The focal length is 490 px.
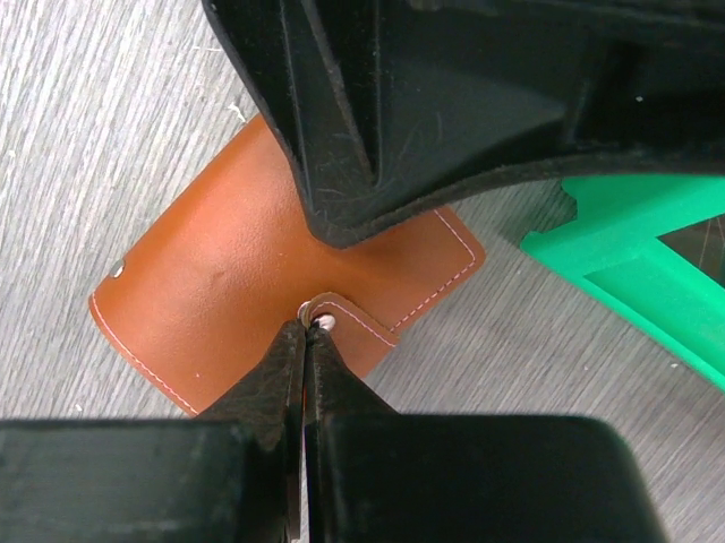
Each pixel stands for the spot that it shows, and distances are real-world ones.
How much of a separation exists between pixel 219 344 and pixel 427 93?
0.331ft

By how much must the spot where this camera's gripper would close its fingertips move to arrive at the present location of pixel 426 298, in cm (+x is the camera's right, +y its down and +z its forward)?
(3.7, -1.2, 0.6)

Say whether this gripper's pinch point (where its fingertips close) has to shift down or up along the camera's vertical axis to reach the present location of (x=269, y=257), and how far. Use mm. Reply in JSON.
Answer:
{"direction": "up", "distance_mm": 24}

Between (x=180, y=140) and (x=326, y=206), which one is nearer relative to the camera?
(x=326, y=206)

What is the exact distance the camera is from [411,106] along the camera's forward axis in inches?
3.39

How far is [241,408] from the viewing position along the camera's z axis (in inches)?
3.21

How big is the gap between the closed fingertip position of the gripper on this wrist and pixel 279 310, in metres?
0.011

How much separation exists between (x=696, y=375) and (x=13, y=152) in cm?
26.0

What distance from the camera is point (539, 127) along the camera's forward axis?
0.070 m

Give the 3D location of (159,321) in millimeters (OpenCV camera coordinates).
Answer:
(-62, 15, 144)

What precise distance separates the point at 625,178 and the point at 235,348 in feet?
0.391

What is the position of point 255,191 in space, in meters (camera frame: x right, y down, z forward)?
(-0.031, -0.023, 0.140)

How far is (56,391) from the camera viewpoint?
0.169 metres

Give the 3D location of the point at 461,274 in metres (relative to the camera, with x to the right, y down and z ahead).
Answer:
(0.030, 0.001, 0.153)

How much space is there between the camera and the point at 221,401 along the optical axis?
86 millimetres

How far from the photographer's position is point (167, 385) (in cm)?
15.0

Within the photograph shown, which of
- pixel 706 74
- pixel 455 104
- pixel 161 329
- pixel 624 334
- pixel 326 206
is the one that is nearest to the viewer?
pixel 706 74

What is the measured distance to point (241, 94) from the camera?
0.486 ft

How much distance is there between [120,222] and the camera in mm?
154

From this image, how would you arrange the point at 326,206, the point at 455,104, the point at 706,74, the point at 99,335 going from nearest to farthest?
the point at 706,74, the point at 455,104, the point at 326,206, the point at 99,335

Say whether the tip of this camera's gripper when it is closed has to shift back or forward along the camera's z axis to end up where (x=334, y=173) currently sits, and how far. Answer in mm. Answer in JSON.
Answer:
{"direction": "back", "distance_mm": 36}

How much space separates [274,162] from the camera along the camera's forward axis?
139 millimetres

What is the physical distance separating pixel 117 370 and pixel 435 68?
6.00 inches

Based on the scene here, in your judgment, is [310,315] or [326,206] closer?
[326,206]

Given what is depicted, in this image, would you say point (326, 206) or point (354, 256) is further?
point (354, 256)

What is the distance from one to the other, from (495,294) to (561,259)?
1.66 inches

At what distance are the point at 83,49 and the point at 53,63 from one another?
0.40 inches
